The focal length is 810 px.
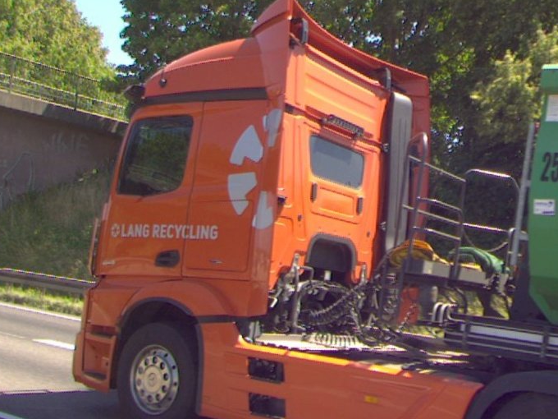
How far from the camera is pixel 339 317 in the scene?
7.40 metres

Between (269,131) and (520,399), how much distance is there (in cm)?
314

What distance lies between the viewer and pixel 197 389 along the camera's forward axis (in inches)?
276

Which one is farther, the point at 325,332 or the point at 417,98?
the point at 417,98

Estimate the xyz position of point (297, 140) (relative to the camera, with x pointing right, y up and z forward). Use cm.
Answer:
(18, 55, 689)

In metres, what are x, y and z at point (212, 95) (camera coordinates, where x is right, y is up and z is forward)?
(-0.55, 0.96, 7.50)

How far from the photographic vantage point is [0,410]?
7800mm

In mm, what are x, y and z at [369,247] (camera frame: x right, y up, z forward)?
(776, -309, 6838)

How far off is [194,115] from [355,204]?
7.68 ft

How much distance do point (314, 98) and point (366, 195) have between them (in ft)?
2.85

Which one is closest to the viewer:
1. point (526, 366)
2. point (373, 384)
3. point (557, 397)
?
point (557, 397)

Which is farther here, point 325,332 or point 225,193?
point 225,193

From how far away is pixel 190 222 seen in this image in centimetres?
750

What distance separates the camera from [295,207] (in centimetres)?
679

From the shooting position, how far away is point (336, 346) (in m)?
6.77

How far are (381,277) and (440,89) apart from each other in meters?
1.99

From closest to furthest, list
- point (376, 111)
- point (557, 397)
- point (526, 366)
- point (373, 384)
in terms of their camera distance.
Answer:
point (557, 397)
point (373, 384)
point (526, 366)
point (376, 111)

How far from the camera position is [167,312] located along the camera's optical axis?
294 inches

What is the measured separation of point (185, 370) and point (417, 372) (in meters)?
2.11

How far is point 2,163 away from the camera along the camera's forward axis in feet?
105

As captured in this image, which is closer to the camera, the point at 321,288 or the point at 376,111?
the point at 321,288

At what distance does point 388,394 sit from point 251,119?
2.72m

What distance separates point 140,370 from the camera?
7.59 metres
